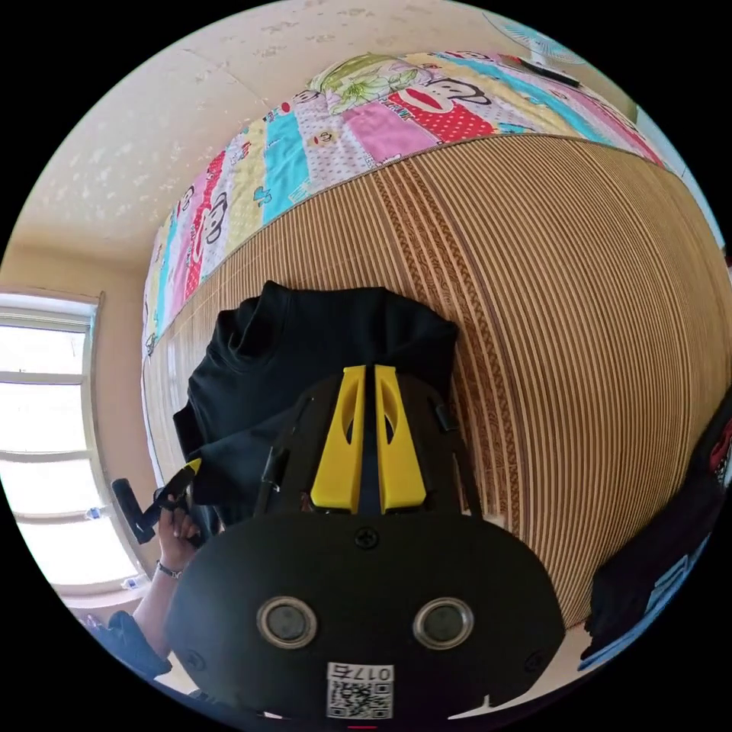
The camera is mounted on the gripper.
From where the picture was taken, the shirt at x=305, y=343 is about 29 centimeters away.
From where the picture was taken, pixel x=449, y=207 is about 24 centimeters away.
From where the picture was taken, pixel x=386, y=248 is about 27 centimeters away.
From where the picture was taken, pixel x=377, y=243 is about 28 centimeters away.
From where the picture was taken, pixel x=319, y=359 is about 29 centimeters away.
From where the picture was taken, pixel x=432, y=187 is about 24 centimeters away.
